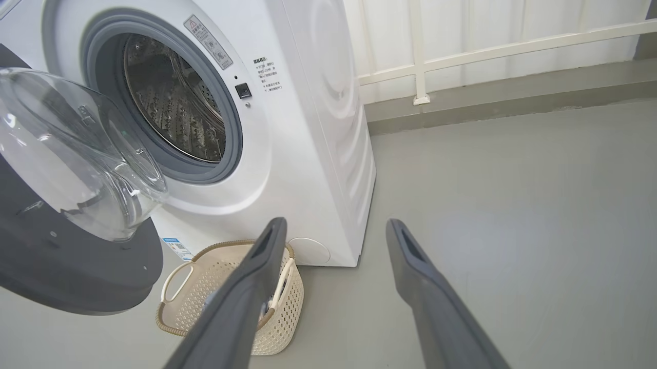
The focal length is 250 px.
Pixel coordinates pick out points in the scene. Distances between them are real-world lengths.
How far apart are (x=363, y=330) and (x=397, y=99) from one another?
3.283 feet

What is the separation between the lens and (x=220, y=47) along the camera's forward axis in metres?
0.362

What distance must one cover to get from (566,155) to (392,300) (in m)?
0.663

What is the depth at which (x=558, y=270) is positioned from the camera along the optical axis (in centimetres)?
45.9

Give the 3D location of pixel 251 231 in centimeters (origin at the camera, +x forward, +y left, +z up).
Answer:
(60.1, 18.3, -11.6)

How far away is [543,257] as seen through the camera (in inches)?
19.20

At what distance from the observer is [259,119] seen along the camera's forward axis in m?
0.420

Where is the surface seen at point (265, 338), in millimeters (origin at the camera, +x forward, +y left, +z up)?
(434, 108, -272)

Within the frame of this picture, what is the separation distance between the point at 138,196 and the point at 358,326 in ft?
1.470

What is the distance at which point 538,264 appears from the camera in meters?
0.480

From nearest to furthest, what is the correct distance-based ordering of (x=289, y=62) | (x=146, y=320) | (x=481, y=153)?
1. (x=289, y=62)
2. (x=146, y=320)
3. (x=481, y=153)

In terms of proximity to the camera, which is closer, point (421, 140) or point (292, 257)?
point (292, 257)

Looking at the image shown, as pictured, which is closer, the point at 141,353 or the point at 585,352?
the point at 585,352

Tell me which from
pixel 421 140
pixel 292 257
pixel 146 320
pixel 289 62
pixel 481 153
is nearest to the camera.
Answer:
pixel 289 62

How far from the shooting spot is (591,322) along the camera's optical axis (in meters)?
0.377

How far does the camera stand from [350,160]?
586mm

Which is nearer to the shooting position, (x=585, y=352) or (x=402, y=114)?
(x=585, y=352)

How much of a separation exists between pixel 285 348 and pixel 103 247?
0.375 meters

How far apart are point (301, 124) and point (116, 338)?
2.501 feet

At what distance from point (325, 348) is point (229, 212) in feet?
1.140

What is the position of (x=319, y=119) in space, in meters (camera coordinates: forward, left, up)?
(0.427, 0.015, 0.109)

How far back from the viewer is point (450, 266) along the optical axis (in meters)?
0.536

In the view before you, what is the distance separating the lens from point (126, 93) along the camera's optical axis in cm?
50.0
